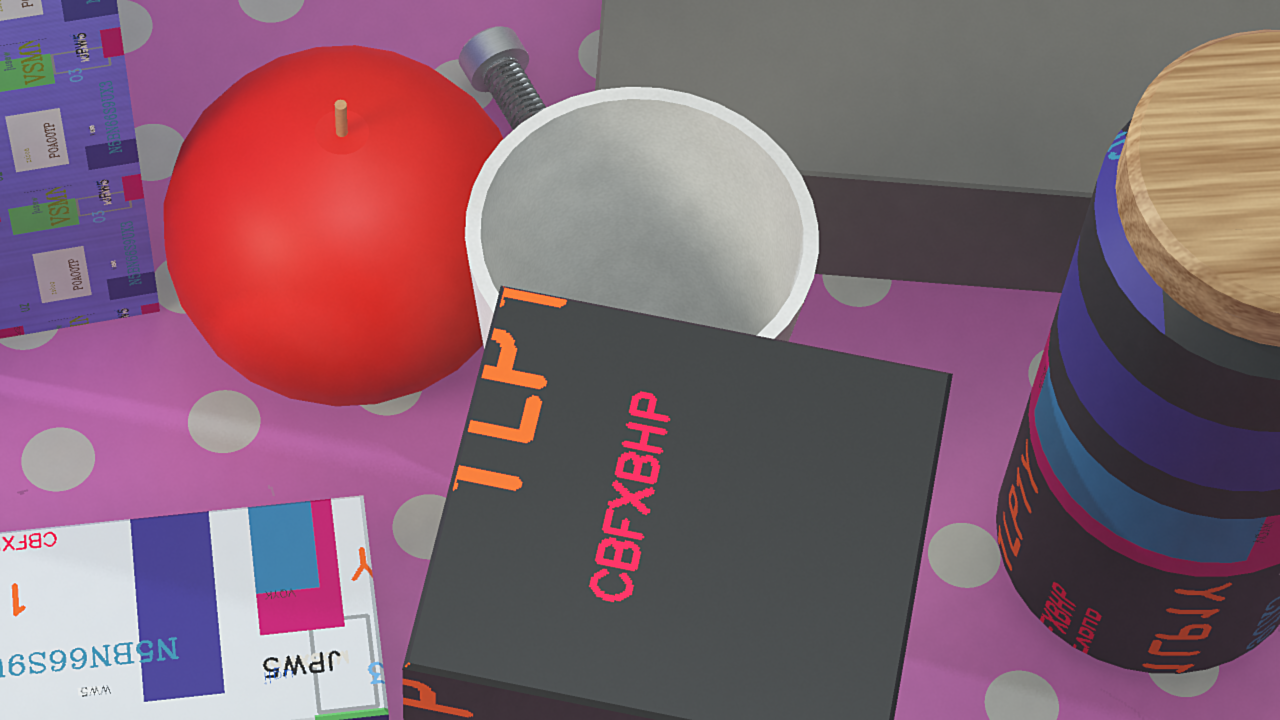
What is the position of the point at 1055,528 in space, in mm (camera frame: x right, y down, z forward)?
(88, 36, 692)

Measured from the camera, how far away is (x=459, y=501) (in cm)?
50.5

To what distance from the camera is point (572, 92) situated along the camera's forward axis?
0.796 meters

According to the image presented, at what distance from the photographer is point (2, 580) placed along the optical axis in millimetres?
678

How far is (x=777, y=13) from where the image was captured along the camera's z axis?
75.8cm

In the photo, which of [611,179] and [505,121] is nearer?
[611,179]

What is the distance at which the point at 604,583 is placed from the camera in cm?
49.9

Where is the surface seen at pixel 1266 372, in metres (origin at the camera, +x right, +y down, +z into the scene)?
(0.116, 0.002, 0.608)

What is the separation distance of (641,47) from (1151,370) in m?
0.177

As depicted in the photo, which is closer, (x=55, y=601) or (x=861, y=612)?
(x=861, y=612)

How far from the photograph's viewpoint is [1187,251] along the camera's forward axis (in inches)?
23.53

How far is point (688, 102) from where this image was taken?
0.669 m

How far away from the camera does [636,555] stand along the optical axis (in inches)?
19.75

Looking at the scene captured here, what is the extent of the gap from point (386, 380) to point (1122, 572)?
0.163 metres

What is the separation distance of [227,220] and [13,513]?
0.291ft

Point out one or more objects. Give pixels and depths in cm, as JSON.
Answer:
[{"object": "bolt", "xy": [501, 72], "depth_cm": 78.4}]

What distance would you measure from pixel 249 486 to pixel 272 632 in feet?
0.222

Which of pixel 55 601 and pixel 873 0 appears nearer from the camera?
pixel 55 601
